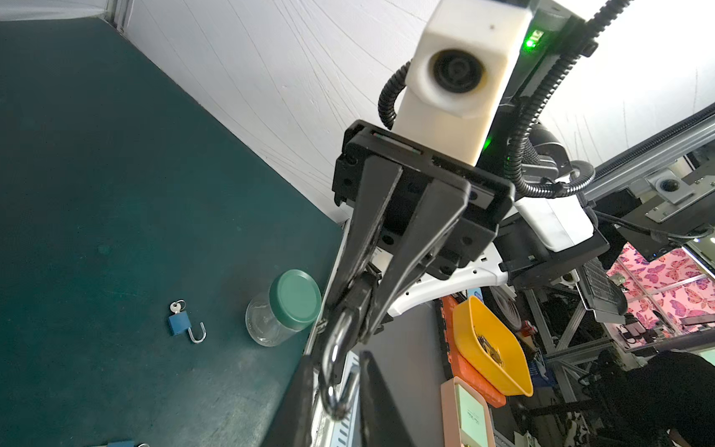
Looking at this photo, would you say the spot at pixel (618,55) is nearer to the camera than the spot at pixel (68,310)? Yes or no?
Answer: No.
What's the distance from my viewpoint to the spot at pixel (349,99) in m? Round it. Tell me briefly.
Answer: Maybe 0.62 m.
At what distance from the camera does the spot at pixel (490,275) appear in m? Round it. Tell me briefly.
Answer: Approximately 0.44 m.
What's the distance to the spot at pixel (126,416) from the camera position in m? Round it. Tell me briefly.
Answer: The depth is 0.31 m.
Where along the depth axis is the spot at pixel (355,421), counting from the camera in m? Round it. Tell me briefly.
Answer: The camera is 0.51 m from the spot at pixel (355,421).
Length of the straight line joining the spot at pixel (540,151) and the spot at pixel (126,416) in m? Round it. Tell me briefly.
Answer: It's about 0.50 m.
What's the z-distance of the spot at pixel (540,151) from the camera in m? Round it. Tell me briefly.
Answer: Roughly 0.24 m from the viewpoint.
